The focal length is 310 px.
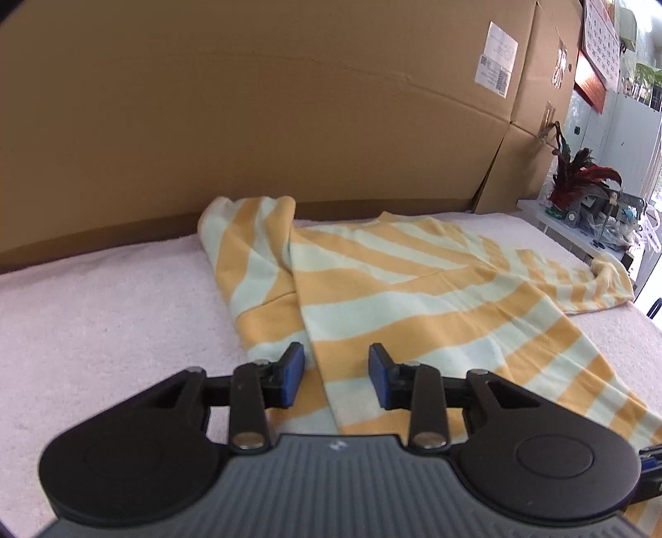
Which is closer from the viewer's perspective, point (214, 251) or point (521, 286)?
point (214, 251)

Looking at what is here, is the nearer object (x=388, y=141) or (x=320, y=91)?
(x=320, y=91)

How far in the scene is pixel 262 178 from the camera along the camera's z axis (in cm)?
26.2

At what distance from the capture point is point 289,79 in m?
0.209

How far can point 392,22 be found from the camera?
8.08 inches

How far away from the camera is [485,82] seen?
293mm

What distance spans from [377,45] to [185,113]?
0.570 ft

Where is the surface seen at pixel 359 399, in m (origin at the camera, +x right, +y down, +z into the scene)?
(0.009, 0.059, 0.139)

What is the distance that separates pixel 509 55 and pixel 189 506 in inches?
18.90

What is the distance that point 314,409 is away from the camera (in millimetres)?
134

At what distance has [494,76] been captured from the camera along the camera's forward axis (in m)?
0.292

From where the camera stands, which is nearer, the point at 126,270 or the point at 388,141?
the point at 126,270

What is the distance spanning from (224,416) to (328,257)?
0.127 meters

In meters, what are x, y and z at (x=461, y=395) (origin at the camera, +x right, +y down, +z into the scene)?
(0.038, 0.037, 0.086)

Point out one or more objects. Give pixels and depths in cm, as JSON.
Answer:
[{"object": "striped garment", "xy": [435, 306], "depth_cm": 19.7}, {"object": "cardboard box", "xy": [248, 104], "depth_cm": 20.8}, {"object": "shipping label", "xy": [495, 66], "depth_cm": 28.3}]

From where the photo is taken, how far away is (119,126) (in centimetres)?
16.4

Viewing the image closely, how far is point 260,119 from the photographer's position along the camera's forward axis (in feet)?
0.728

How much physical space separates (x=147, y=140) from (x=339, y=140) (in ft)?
0.559
